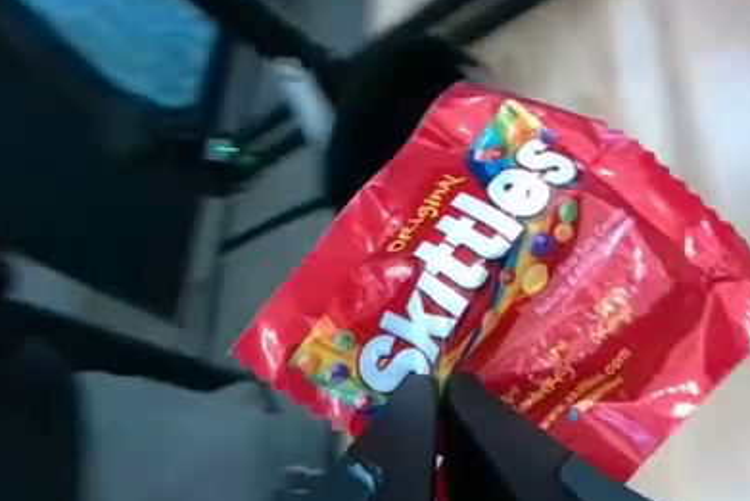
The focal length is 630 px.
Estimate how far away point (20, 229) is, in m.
2.11
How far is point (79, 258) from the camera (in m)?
2.26
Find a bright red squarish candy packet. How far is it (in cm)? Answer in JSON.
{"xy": [522, 263], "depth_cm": 11.6}
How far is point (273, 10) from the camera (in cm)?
56.7
